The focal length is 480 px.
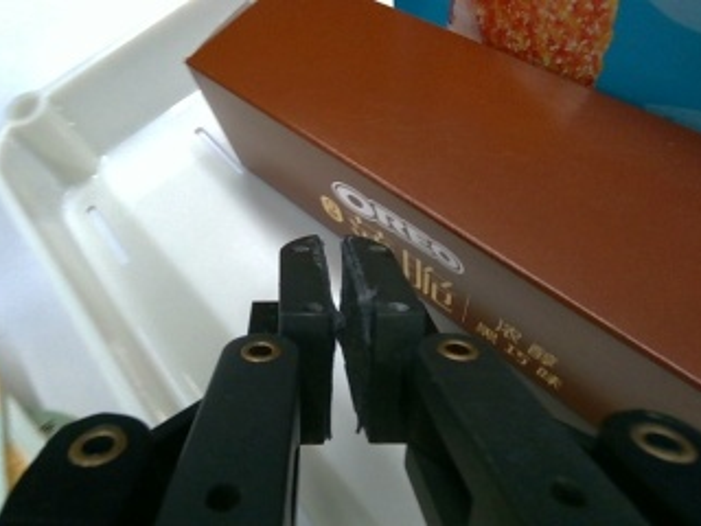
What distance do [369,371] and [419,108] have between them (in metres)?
0.07

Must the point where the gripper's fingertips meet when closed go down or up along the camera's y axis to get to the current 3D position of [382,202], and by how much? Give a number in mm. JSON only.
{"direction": "up", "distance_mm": 21}

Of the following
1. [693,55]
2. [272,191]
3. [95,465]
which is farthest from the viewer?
[272,191]

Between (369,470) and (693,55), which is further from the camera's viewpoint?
(369,470)

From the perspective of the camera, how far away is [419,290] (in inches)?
5.47

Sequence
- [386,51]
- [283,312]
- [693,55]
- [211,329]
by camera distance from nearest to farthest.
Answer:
[283,312]
[693,55]
[386,51]
[211,329]

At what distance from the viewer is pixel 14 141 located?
0.16 m

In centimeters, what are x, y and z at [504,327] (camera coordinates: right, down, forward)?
(3.7, 1.6, 12.1)

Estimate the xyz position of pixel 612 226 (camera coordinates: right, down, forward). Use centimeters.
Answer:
(5.1, -0.7, 9.8)

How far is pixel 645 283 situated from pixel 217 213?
0.448 ft

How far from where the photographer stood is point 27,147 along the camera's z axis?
0.550 ft

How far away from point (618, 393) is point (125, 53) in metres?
0.20

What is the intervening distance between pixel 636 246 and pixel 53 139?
19.1 centimetres

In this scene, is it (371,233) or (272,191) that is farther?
(272,191)

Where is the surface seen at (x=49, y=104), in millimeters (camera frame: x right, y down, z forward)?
(-113, -60, 167)

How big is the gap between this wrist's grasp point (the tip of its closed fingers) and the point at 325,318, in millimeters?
36

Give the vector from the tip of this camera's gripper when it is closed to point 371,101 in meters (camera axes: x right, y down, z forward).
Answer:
(0.008, -0.047, 0.009)

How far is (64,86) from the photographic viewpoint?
169 mm

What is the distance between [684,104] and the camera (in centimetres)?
10.8

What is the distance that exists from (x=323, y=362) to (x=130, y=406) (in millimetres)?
98

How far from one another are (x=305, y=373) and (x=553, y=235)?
0.06 m

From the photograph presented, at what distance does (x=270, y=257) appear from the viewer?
6.55 inches

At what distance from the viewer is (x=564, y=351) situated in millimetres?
108

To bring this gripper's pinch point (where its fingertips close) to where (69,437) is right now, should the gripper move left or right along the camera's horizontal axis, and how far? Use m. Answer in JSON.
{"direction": "left", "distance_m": 0.031}

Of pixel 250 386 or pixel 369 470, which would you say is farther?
pixel 369 470

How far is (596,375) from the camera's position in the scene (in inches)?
4.19

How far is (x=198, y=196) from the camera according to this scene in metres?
0.18
